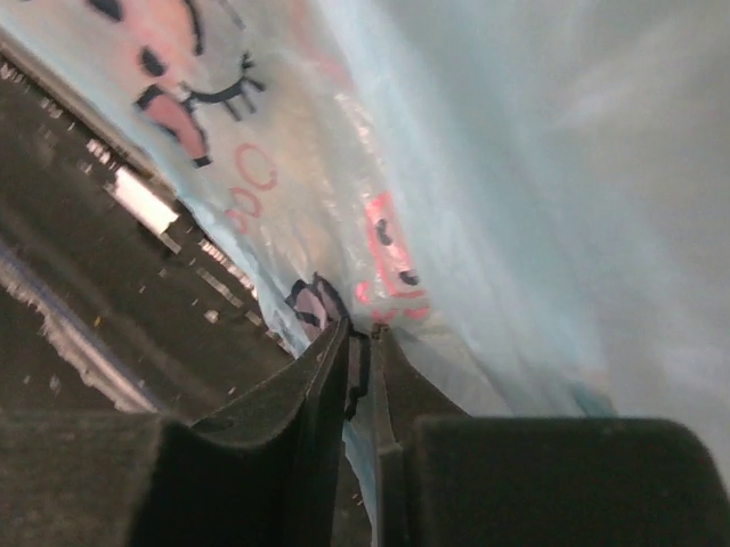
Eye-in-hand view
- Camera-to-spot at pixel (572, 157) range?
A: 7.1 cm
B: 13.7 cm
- B
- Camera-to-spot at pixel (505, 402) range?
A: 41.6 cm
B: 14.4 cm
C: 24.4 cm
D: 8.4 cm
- B
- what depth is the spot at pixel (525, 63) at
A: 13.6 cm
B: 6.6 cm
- A
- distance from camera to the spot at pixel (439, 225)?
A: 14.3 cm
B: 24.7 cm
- A
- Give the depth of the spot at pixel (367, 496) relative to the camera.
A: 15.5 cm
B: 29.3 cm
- A
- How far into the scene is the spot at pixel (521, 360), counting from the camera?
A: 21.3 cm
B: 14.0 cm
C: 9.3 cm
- B
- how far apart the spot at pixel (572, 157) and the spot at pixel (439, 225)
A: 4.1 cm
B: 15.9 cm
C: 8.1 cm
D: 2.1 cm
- A
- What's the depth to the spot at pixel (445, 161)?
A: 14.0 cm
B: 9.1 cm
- A
